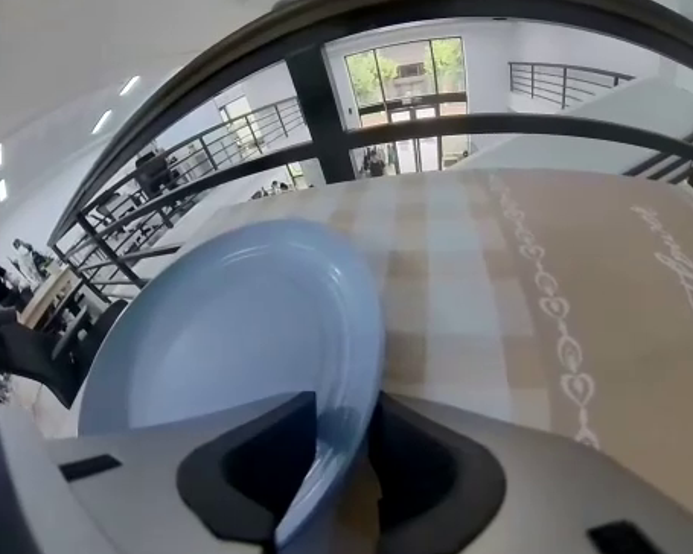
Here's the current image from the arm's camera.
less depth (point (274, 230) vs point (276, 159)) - Point (274, 230).
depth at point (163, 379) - 13.4 cm.
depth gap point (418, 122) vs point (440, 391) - 23.6 cm.
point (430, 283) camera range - 15.4 cm.
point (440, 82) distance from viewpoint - 525.1 cm.
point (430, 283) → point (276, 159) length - 41.4 cm.
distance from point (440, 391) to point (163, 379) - 18.7 cm.
